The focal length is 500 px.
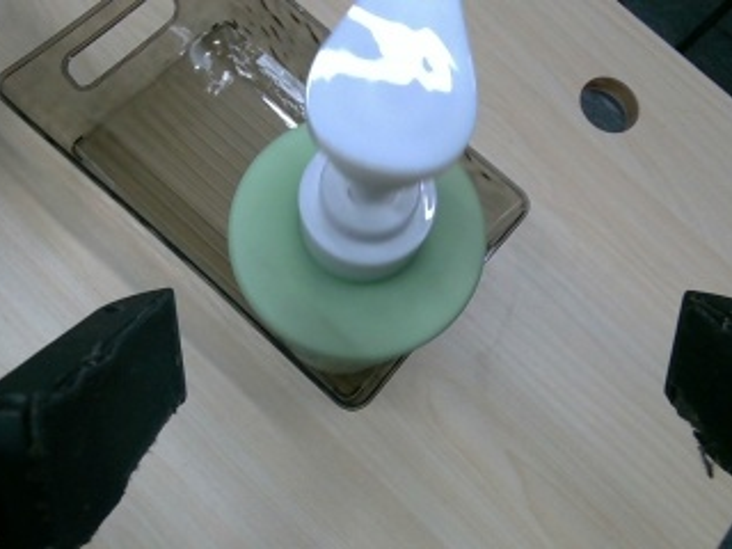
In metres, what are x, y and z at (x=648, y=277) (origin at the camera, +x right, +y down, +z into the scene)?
(0.207, 0.002, 0.358)

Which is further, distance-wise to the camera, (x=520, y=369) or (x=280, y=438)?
(x=520, y=369)

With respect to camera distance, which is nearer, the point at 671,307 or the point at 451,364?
the point at 451,364

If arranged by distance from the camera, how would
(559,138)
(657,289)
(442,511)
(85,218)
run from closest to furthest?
(442,511)
(85,218)
(657,289)
(559,138)

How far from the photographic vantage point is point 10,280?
0.32 metres

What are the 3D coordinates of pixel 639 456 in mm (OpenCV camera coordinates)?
(184, 122, 328)

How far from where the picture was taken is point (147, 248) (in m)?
0.33

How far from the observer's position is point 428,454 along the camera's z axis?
31.9cm

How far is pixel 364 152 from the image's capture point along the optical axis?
0.259 ft

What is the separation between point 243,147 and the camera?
13.98 inches

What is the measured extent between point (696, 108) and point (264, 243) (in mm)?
412

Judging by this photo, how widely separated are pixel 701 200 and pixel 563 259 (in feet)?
0.42

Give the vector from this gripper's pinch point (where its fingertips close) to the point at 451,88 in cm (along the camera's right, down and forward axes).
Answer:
(0.2, -3.6, -3.3)

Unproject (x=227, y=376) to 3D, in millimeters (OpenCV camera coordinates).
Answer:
(-88, 65, 320)

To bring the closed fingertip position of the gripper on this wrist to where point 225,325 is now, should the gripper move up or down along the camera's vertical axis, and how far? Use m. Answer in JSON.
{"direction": "down", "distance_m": 0.027}

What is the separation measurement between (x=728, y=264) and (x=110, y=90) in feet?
1.51

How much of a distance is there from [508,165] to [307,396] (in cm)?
22.1

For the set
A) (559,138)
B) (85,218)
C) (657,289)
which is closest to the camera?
(85,218)

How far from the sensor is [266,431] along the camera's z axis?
1.030 ft

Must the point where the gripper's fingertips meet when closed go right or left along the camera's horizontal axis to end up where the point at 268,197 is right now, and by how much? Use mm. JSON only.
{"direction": "left", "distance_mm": 41}

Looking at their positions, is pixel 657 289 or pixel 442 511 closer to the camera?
pixel 442 511

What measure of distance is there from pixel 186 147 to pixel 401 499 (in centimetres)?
27.7

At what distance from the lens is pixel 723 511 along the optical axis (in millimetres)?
325

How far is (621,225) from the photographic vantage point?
36.6cm

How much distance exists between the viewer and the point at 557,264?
355 millimetres

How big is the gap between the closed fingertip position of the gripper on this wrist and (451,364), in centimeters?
23.1

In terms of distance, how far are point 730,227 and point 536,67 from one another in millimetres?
196
